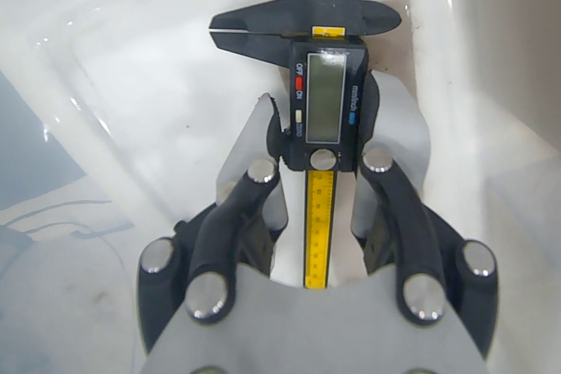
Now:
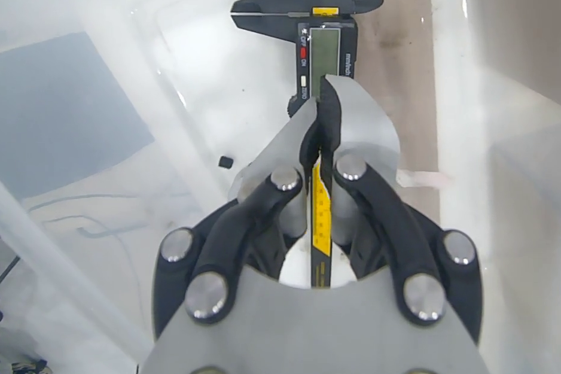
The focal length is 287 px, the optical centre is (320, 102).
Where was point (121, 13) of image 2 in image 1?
[30, 42]
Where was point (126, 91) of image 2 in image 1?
[51, 131]
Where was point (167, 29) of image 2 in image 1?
[86, 58]
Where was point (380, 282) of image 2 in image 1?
on the gripper
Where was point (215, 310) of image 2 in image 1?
on the gripper
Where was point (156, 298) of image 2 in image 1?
on the gripper
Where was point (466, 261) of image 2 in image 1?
on the gripper
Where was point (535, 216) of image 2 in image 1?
[534, 268]
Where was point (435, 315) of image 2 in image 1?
on the gripper
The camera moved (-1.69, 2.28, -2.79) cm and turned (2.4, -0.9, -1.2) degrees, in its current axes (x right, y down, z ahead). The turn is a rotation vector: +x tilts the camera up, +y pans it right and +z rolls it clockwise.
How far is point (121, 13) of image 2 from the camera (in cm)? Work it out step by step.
In image 1: (30, 42)
Lens distortion: too large to triangulate
Estimated depth: about 14.3 cm
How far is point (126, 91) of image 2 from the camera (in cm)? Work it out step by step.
In image 1: (51, 131)
Lens distortion: too large to triangulate
Estimated depth: about 16.0 cm
